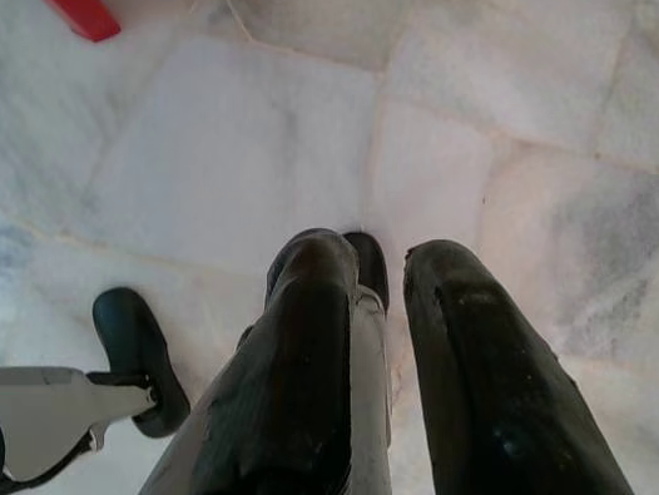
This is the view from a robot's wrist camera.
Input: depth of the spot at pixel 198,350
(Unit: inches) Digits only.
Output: 26.3
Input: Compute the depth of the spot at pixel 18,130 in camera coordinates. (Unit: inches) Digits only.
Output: 25.9
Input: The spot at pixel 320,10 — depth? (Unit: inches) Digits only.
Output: 24.7
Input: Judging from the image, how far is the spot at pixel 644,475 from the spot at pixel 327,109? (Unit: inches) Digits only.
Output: 25.1
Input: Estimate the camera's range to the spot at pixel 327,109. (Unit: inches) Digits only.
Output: 25.1
